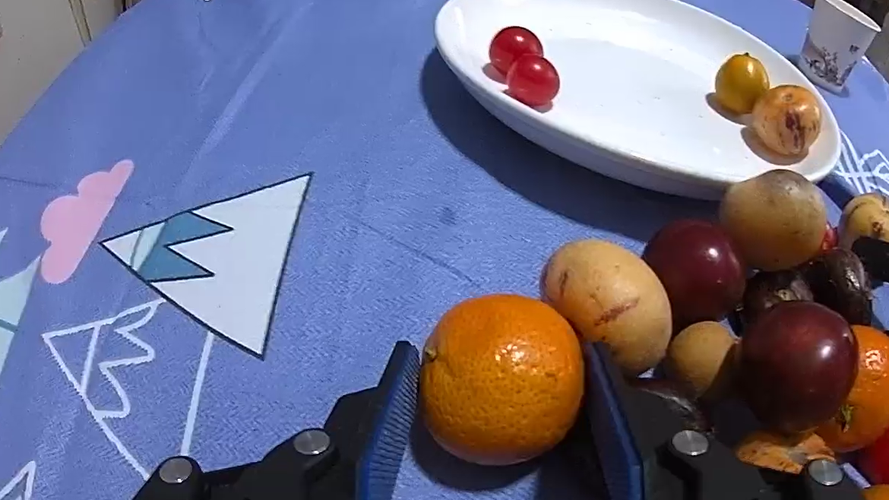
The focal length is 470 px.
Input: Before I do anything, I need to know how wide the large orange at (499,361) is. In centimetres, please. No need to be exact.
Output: 4 centimetres.
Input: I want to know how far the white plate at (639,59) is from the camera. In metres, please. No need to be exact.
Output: 0.30 metres.
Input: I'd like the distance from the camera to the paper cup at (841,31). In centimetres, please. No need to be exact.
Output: 31 centimetres.
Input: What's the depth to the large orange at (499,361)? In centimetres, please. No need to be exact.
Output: 10 centimetres.
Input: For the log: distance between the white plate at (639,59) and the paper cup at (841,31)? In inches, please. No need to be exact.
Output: 9 inches.
